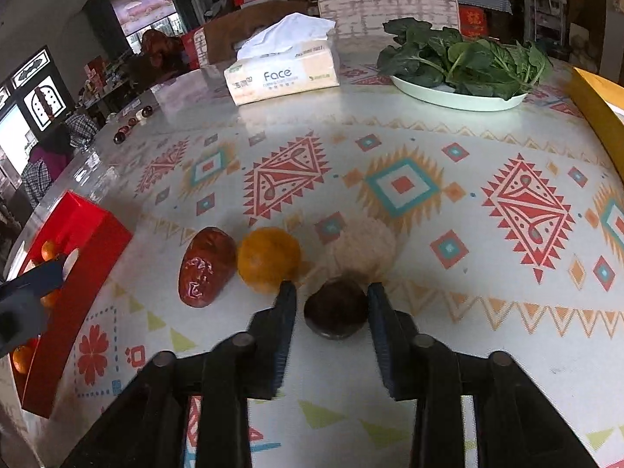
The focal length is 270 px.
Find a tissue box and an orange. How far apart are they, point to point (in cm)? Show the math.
Tissue box: pixel (307, 66), depth ≈ 27.1 cm
Orange: pixel (268, 258), depth ≈ 12.4 cm
Gap in the image plane ≈ 19.6 cm
Depth gap = 27.1 - 12.4 = 14.7 cm
Distance = sqrt(gap in the image plane^2 + depth gap^2) = sqrt(19.6^2 + 14.7^2) = 24.5 cm
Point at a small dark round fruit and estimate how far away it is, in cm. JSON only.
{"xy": [336, 311], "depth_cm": 10.7}
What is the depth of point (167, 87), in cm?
60.9
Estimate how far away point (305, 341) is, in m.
0.121
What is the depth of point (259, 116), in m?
0.288
